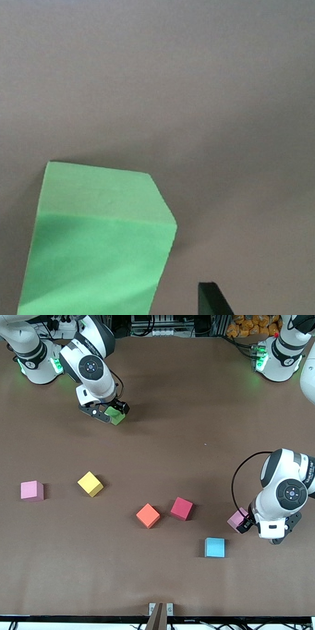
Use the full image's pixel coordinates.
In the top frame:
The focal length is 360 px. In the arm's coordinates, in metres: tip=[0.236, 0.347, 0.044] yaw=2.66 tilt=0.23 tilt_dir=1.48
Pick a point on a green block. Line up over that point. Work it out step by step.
Green block: at (97, 250)
Where the gripper would land: (94, 288)
Offset right in the picture: about 0.002 m
Offset up in the picture: about 0.028 m
Picture right, in the arm's axes = (cos(yaw), sin(yaw)) = (cos(2.66), sin(2.66)) = (-0.886, 0.463)
Picture up, in the arm's axes = (-sin(yaw), cos(yaw)) = (-0.463, -0.886)
Move = offset right * picture right + offset up * picture up = 0.002 * (-0.886, 0.463) + 0.028 * (-0.463, -0.886) = (-0.015, -0.024) m
Target = tip + move = (0.236, 0.347) + (-0.015, -0.024) = (0.221, 0.323) m
Length of the move = sqrt((-0.015)^2 + (-0.024)^2) = 0.028 m
Lined up already (within 0.02 m)? 0.028 >= 0.02, so no
